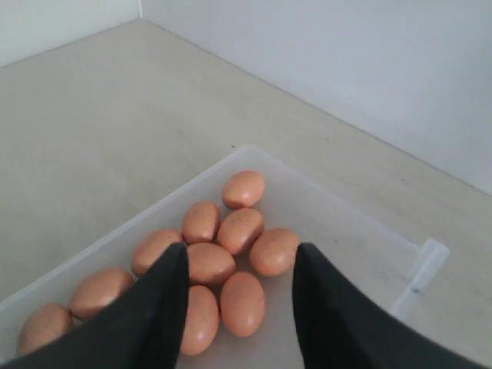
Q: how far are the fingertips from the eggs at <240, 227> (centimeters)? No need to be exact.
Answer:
27 cm in a straight line.
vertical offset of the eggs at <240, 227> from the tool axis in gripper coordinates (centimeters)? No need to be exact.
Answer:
Move 12 cm down.
